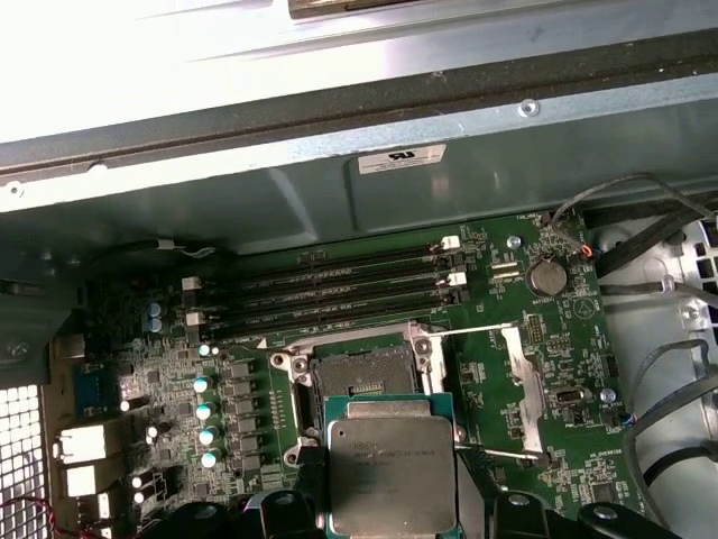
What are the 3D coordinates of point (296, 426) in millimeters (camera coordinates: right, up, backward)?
(-35, -84, -246)

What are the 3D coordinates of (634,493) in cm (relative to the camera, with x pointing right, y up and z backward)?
(15.2, -12.0, -24.2)

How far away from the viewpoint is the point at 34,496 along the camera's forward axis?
211 mm

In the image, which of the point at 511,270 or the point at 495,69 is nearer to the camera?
the point at 495,69

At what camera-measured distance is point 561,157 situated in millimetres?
176

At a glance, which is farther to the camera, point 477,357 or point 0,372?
point 477,357

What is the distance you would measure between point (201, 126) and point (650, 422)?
0.24 meters

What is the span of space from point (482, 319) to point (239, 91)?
219 mm

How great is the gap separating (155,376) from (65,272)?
78 millimetres

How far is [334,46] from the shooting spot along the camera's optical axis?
30.2 cm

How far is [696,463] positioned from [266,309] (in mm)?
265

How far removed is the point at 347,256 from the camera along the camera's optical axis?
26.3cm

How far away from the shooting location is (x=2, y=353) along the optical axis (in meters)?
0.19

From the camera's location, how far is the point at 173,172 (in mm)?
117

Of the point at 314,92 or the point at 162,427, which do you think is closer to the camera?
the point at 314,92

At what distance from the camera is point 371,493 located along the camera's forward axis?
14.5 centimetres

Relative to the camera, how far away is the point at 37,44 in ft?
1.01

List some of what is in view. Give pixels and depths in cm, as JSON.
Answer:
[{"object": "case wall", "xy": [337, 181], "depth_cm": 16.5}, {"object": "cpu cover", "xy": [521, 383], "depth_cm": 25.2}]
